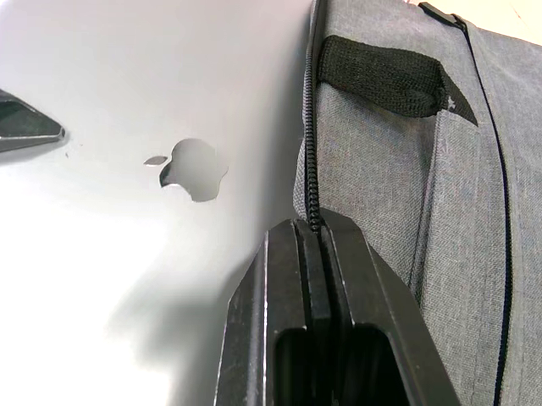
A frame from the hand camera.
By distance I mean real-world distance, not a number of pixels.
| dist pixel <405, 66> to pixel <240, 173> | 7.7cm. |
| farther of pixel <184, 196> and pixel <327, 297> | Pixel <184, 196>. |
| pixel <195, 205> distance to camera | 11.2cm. |
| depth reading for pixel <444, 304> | 8.8cm. |
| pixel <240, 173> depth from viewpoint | 12.0cm. |
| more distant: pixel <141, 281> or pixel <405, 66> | Pixel <405, 66>. |
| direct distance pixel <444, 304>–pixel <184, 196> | 8.4cm. |
